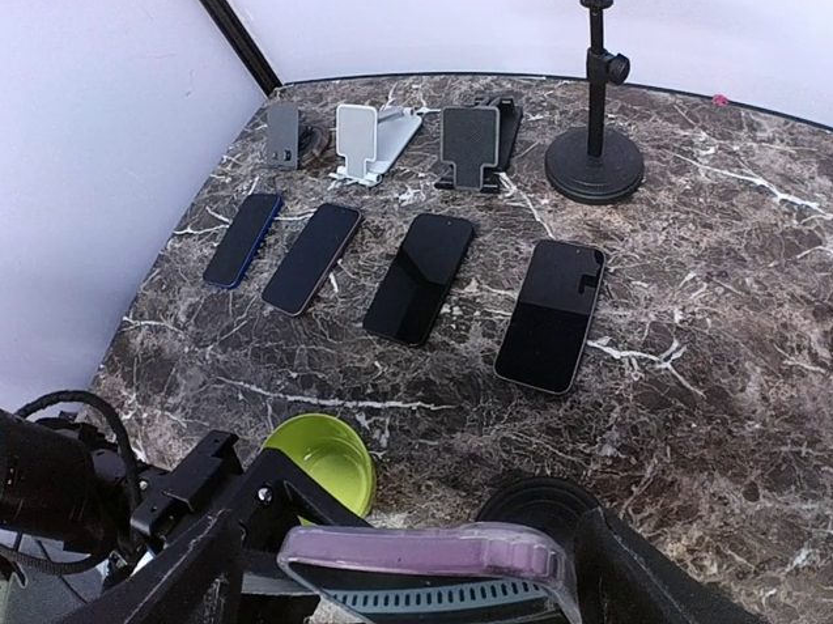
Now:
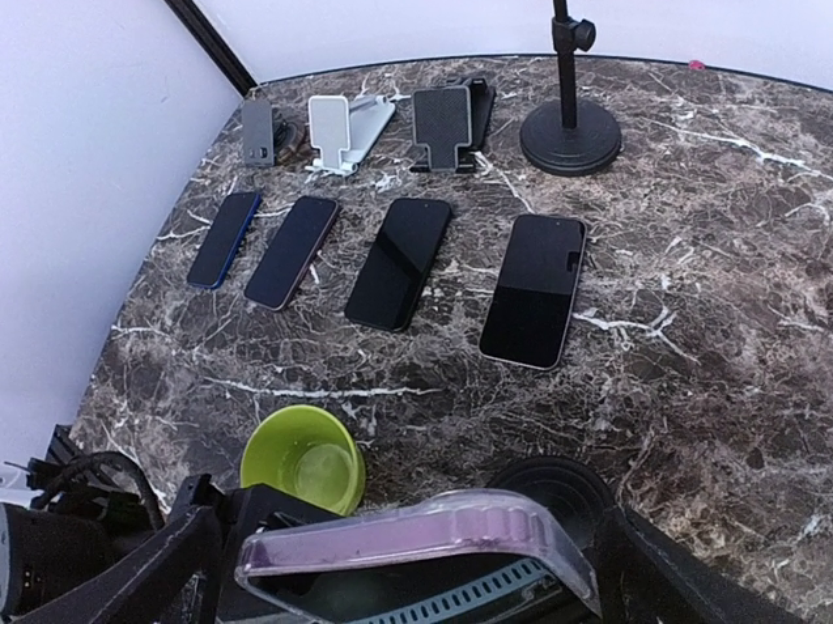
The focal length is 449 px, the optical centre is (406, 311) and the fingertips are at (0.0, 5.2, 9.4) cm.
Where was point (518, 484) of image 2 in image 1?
[520, 502]
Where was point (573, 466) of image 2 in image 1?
[572, 488]
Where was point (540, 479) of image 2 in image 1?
[542, 499]
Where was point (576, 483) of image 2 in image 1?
[575, 505]
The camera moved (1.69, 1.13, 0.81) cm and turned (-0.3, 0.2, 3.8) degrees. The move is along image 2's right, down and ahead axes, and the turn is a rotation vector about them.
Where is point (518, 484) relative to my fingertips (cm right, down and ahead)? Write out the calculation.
Match in image 1: (520, 502)
Lens distortion: too large to triangulate
Estimated depth ≈ 31.2 cm
Right of the camera ≈ 8.4 cm
Down from the camera ≈ 13.0 cm
Offset = (right, down, depth) - fingertips = (8.4, 13.0, 31.2) - (0.0, 5.2, 9.4) = (8.4, 7.8, 21.8) cm
Between the fingers? no
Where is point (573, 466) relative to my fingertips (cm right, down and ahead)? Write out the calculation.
Match in image 1: (572, 488)
Lens distortion: too large to triangulate
Estimated depth ≈ 30.7 cm
Right of the camera ≈ 12.5 cm
Down from the camera ≈ 11.6 cm
Offset = (right, down, depth) - fingertips = (12.5, 11.6, 30.7) - (0.0, 5.2, 9.4) = (12.5, 6.4, 21.3) cm
Between the fingers? no
